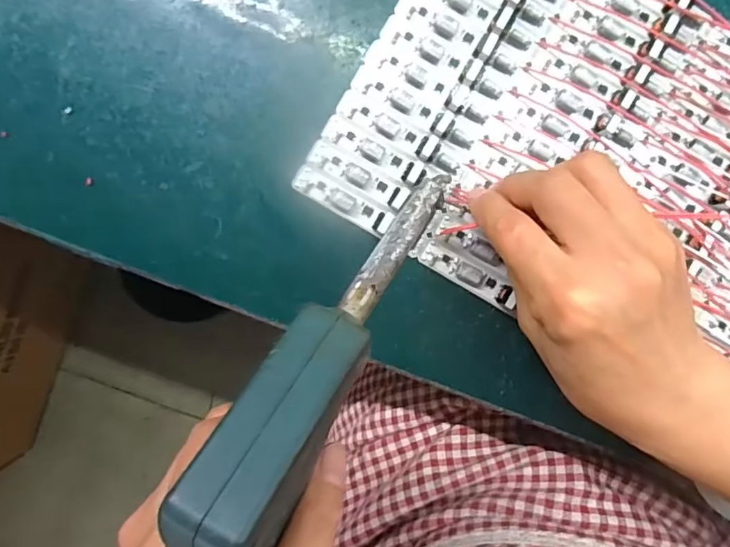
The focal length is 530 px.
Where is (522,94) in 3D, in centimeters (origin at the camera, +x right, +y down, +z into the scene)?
(8.5, -9.6, 27.1)

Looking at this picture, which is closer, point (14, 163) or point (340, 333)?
point (340, 333)

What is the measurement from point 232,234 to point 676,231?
0.777 feet

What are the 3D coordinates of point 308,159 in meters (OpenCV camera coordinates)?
(-0.028, -0.060, 0.275)

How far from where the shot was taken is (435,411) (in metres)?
0.38

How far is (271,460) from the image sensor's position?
0.16m

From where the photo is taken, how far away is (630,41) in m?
0.27

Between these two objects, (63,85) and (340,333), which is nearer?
(340,333)

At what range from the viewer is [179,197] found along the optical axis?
0.28 meters

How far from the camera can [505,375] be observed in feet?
0.93

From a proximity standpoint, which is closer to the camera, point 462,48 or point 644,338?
point 644,338

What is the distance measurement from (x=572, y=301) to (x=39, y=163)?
262 millimetres

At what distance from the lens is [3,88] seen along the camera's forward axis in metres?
0.27

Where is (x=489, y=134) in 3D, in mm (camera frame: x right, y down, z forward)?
(67, -74, 273)

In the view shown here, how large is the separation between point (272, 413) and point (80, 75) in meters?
0.21

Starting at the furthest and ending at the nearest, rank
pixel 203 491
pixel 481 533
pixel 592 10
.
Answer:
pixel 481 533 > pixel 592 10 > pixel 203 491

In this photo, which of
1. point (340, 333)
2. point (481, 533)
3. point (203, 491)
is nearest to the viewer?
point (203, 491)

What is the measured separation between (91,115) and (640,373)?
0.927ft

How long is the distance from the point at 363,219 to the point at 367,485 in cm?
22.6

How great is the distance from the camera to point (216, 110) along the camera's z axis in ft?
0.91

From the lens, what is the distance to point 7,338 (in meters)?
0.84

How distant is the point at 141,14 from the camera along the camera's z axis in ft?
0.89

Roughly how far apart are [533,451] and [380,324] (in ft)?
0.50
